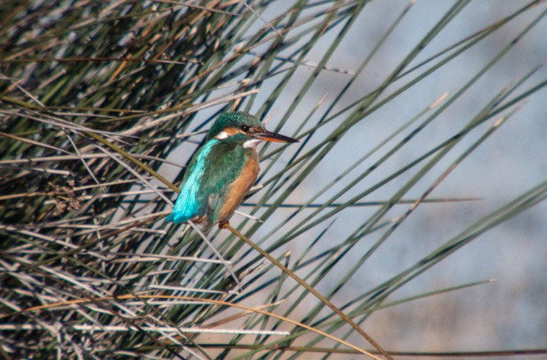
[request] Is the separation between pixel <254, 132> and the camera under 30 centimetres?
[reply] no
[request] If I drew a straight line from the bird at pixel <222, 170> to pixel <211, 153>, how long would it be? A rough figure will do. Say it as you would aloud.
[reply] two centimetres
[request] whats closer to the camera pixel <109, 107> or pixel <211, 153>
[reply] pixel <109, 107>
